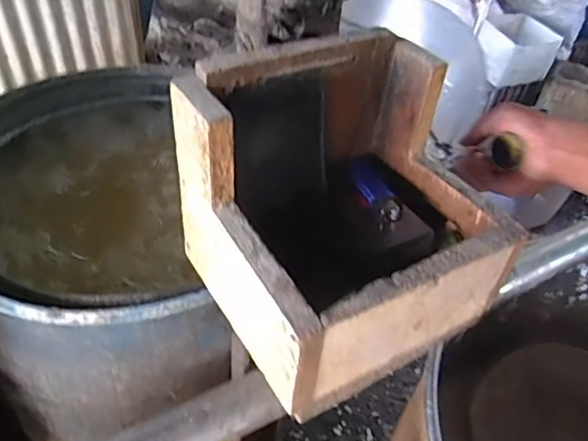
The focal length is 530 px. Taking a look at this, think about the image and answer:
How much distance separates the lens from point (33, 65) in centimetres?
205.9

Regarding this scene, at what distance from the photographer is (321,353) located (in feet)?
1.113

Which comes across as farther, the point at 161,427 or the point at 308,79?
the point at 161,427

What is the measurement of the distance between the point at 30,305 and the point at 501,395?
962 mm

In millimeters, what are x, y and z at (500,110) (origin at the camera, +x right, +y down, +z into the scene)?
(212, -113, 545)

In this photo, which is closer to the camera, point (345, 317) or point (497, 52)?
point (345, 317)

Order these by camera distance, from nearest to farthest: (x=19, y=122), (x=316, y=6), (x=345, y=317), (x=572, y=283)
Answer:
(x=345, y=317) → (x=316, y=6) → (x=19, y=122) → (x=572, y=283)

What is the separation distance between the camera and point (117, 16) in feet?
6.972

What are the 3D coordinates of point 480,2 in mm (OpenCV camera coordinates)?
(841, -984, 2389)

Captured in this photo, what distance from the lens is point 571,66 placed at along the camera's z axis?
8.391 ft

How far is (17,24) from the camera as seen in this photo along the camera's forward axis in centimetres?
193.7

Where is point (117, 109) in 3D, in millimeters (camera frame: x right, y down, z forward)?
(-323, -204, 966)

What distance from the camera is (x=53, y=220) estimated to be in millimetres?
772

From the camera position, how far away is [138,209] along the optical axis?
31.49 inches

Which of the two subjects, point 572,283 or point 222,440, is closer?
point 222,440

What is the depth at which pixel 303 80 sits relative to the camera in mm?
407

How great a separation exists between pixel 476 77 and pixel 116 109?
2.049 feet

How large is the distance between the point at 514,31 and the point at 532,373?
5.845ft

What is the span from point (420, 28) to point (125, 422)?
680mm

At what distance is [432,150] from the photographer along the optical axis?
0.698 m

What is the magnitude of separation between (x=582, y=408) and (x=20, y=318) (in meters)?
1.115

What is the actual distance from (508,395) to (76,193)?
95.4cm

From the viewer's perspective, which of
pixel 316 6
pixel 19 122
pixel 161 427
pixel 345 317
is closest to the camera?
pixel 345 317
